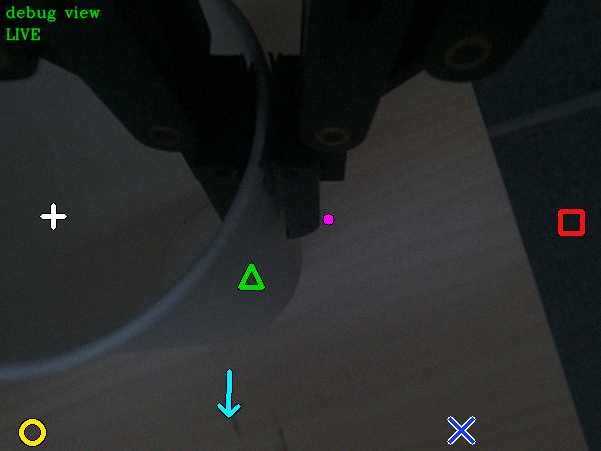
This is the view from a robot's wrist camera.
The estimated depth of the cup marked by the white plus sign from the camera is 15.4 cm.
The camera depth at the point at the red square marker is 85.3 cm.
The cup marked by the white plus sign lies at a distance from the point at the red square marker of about 96.2 cm.
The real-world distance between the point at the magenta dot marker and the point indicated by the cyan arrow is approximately 11.4 cm.
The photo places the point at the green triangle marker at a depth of 10.6 cm.
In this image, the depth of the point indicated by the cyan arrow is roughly 21.7 cm.
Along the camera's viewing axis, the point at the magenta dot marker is 20.8 cm out.
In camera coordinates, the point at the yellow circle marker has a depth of 22.0 cm.
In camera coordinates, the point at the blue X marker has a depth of 21.4 cm.
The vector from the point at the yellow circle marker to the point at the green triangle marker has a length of 19.5 cm.
